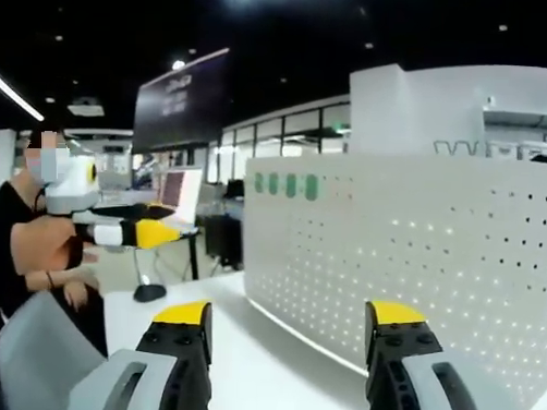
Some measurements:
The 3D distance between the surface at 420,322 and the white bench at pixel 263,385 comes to 13.4 in.
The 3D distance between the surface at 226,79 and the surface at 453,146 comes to 95.8 in.
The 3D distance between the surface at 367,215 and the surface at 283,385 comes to 12.1 in.
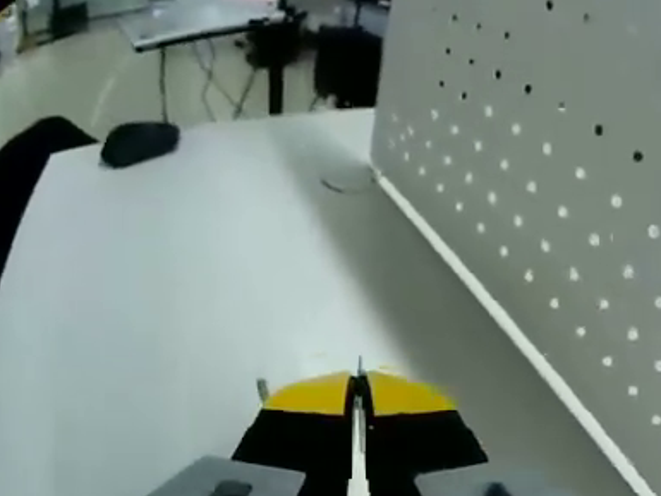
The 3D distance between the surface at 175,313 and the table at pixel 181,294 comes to 0.7 in.
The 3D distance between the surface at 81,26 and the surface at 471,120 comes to 222.1 in.
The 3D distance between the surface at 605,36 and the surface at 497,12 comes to 3.0 in.
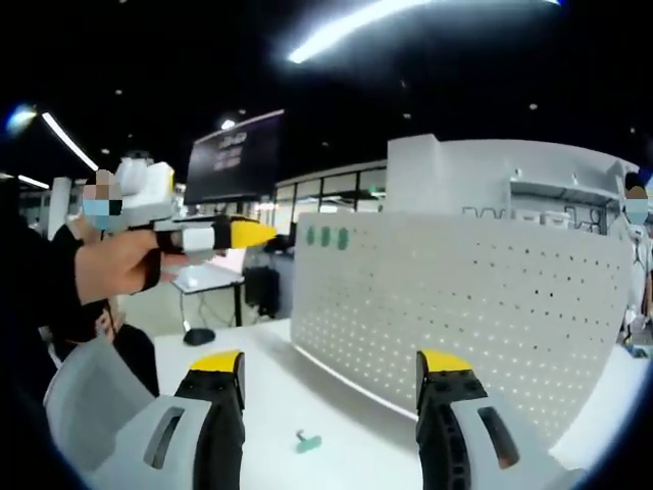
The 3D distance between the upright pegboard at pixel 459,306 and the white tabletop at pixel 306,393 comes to 13.1 in.
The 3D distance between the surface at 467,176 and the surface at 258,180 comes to 101.8 in.
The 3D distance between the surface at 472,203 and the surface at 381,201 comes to 73.0 in.
